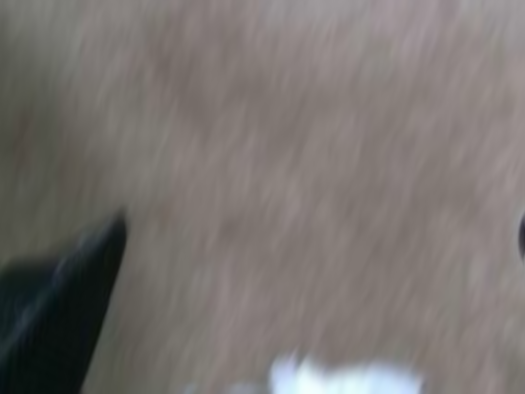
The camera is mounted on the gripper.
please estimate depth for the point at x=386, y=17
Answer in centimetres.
23.0 cm
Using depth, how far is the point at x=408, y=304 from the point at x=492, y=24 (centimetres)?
11.4 cm
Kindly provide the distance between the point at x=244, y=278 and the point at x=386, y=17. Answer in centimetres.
12.2 cm
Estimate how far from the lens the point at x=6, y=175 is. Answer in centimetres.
25.1 cm
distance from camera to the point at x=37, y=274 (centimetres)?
9.2 cm
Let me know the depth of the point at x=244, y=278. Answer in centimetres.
21.2 cm
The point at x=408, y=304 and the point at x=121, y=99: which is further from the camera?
The point at x=121, y=99
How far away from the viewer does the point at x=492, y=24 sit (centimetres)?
22.0 cm
